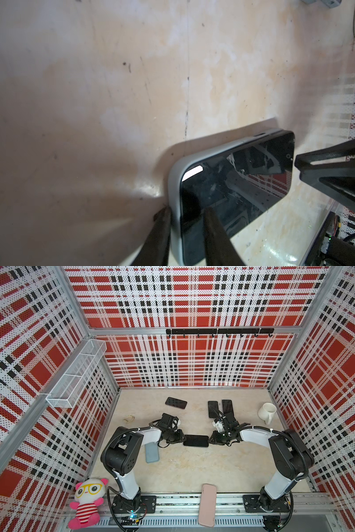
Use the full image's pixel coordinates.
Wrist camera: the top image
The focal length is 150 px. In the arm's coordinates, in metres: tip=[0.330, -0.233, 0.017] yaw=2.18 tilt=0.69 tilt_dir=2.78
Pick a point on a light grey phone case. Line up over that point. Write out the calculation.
Light grey phone case: pixel (175, 184)
Where the gripper would land: (185, 218)
Gap right in the image ≈ -0.008 m
Gap up in the image ≈ 0.022 m
Image right, in the arm's axes = (cos(yaw), sin(yaw)) = (cos(2.18), sin(2.18)) = (-0.572, 0.820)
Image up, in the arm's axes = (-sin(yaw), cos(yaw)) = (-0.820, -0.572)
Move = gap right × image right + gap up × image up = -0.008 × (-0.572, 0.820) + 0.022 × (-0.820, -0.572) = (-0.013, -0.019) m
Goal = tip + move = (0.330, -0.233) + (-0.013, -0.019) = (0.317, -0.252) m
Distance to move = √((-0.013)² + (-0.019)²) = 0.023 m
Lined up to begin with (within 0.02 m)? 0.023 ≥ 0.02, so no
